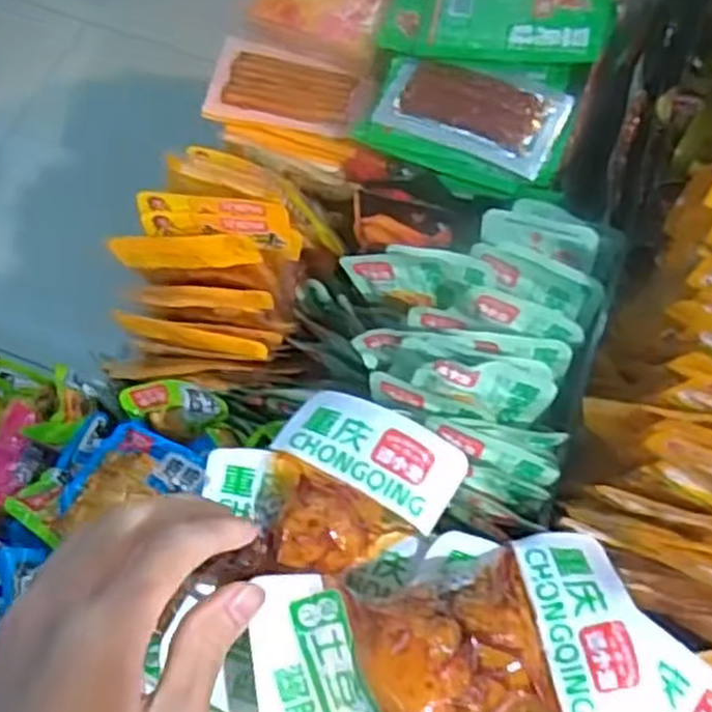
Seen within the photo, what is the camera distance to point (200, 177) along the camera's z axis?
20.74 inches

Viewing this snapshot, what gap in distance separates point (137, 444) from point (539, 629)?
223 millimetres

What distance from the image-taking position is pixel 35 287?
1.727 m

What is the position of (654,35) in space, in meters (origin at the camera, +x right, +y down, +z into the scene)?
(0.199, -0.213, 0.557)

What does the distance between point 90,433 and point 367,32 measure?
1.091ft

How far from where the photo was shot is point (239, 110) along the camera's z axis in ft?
1.894

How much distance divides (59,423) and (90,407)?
0.132 ft

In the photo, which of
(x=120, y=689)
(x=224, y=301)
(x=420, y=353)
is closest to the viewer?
(x=120, y=689)

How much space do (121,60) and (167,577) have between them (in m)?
1.786

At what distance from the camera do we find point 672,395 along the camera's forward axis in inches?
15.08

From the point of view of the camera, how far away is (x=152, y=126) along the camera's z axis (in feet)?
6.298

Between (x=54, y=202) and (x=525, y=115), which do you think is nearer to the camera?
(x=525, y=115)

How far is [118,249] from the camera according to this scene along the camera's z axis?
487 millimetres

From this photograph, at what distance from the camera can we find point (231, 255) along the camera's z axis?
481 millimetres

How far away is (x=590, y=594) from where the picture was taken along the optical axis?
0.345m

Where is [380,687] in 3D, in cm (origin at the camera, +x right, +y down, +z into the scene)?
(1.0, 13.4, 32.2)

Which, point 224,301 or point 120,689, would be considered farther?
point 224,301

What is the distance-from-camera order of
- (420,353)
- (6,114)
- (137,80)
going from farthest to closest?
1. (137,80)
2. (6,114)
3. (420,353)

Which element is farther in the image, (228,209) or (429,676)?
(228,209)

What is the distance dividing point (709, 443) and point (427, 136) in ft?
0.875

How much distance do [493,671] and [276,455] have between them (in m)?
0.137

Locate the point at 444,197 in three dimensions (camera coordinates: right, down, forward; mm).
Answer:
(58, -104, 538)

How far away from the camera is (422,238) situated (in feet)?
1.654
